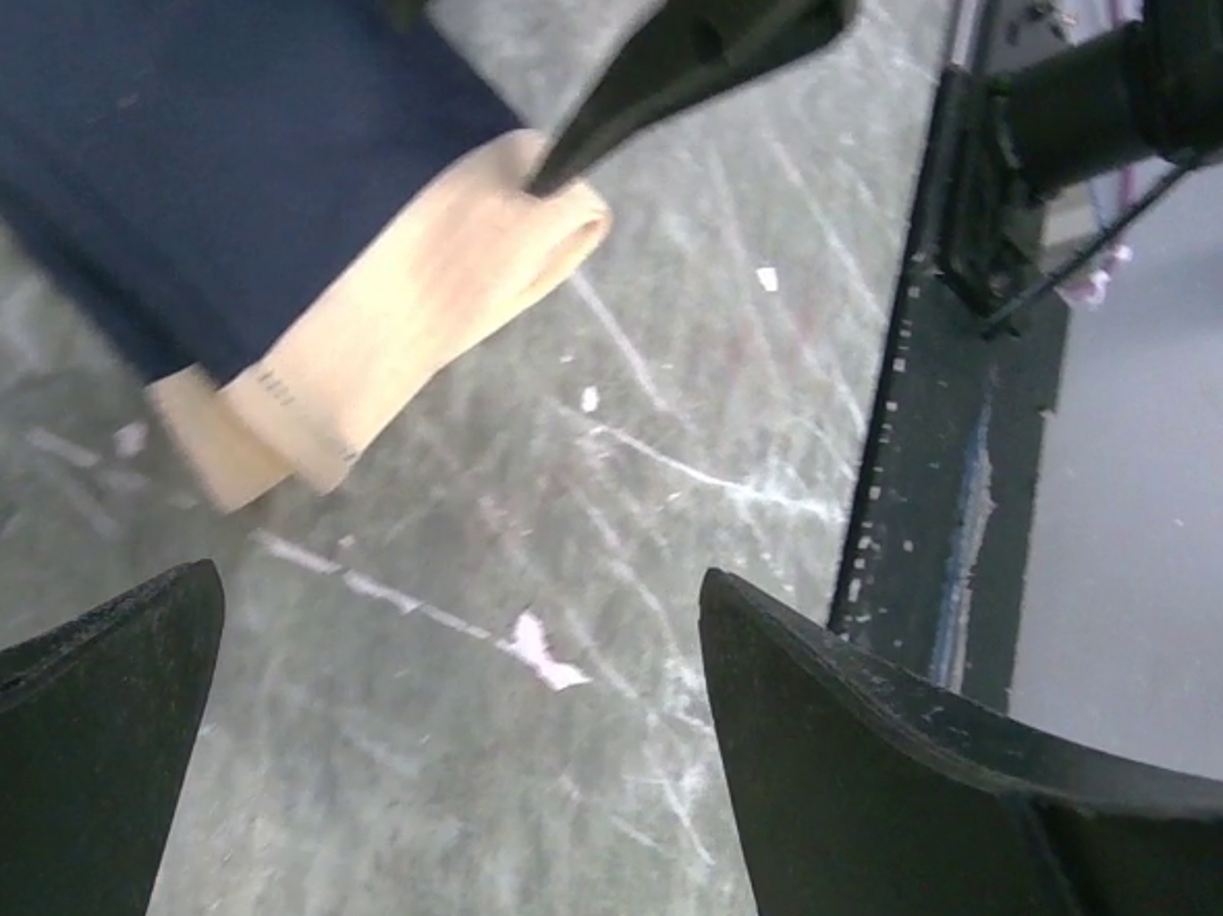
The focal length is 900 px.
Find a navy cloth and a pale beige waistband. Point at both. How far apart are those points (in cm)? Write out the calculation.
Navy cloth: at (194, 125), depth ≈ 22.5 cm
Pale beige waistband: at (480, 244), depth ≈ 24.0 cm
Difference across the image ≈ 7.7 cm
Depth difference = 24.0 - 22.5 = 1.5 cm
Total distance = √(difference across the image² + depth difference²) = √(7.7² + 1.5²) = 7.8 cm
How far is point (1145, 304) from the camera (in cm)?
52.6
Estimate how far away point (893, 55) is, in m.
0.41
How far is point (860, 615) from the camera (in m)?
0.35
